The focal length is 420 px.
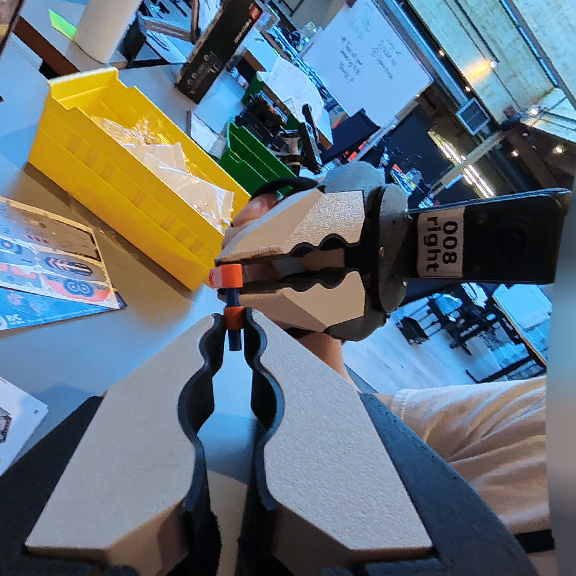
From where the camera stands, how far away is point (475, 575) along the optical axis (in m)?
0.058

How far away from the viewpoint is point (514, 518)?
0.316 m

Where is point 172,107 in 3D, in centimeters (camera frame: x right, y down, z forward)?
(-28.1, -40.6, 102.2)

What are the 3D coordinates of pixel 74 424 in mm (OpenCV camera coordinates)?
(-45, 29, 79)

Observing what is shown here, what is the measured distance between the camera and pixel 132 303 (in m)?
0.484

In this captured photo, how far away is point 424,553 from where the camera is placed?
6.1 centimetres

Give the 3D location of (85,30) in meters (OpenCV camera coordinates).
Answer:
(-0.386, -0.470, 0.821)

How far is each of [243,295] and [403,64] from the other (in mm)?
4061

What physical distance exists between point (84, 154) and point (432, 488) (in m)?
0.543

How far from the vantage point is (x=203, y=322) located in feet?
0.403

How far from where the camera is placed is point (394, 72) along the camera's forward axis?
3.766 metres

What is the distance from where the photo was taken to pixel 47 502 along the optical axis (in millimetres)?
61

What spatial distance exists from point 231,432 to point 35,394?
224 mm

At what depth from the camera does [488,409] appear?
0.393m

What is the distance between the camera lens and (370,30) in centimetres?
363.7
